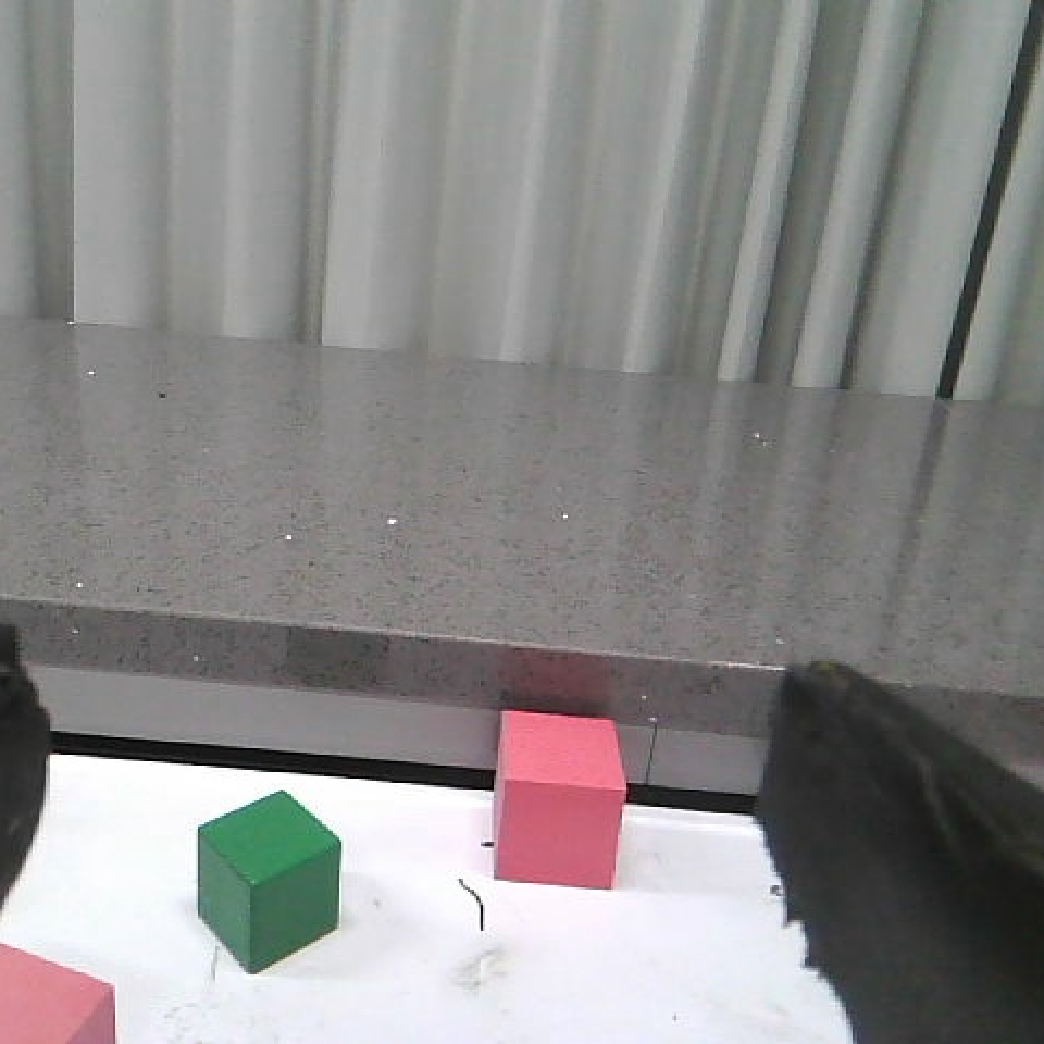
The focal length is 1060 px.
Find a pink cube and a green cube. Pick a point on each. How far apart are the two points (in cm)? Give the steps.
Pink cube: at (560, 797), depth ≈ 51.8 cm
Green cube: at (266, 875), depth ≈ 46.2 cm
Gap across the image ≈ 13.4 cm
Depth gap = 51.8 - 46.2 = 5.6 cm
Straight-line distance = sqrt(gap across the image^2 + depth gap^2) = sqrt(13.4^2 + 5.6^2) = 14.5 cm
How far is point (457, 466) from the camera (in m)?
0.831
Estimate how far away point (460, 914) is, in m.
0.515
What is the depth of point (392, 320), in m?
1.169
